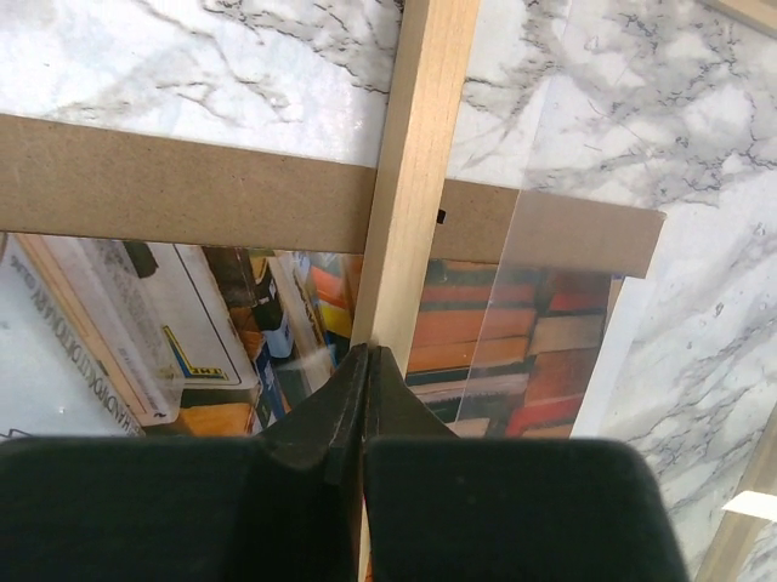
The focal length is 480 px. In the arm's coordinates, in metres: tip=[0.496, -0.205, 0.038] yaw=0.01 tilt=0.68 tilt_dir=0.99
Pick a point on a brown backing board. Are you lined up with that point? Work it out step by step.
Brown backing board: pixel (71, 178)
Where the gripper would land if it went straight down: (353, 338)
Gap right in the image ~ -0.073 m
Gap up in the image ~ 0.056 m
Image right, in the arm's axes = (cos(yaw), sin(yaw)) = (cos(0.01), sin(0.01)) = (1.000, 0.010)
Image up, in the arm's axes = (-sin(yaw), cos(yaw)) = (-0.010, 1.000)
Move = gap right * image right + gap up * image up = -0.073 * (1.000, 0.010) + 0.056 * (-0.010, 1.000) = (-0.074, 0.055) m
Goal = tip + move = (0.496, -0.205) + (-0.074, 0.055) = (0.422, -0.150) m
Length of the move = sqrt((-0.074)**2 + 0.055**2) = 0.092 m
Lined up (within 0.02 m)? 0.092 >= 0.02, so no
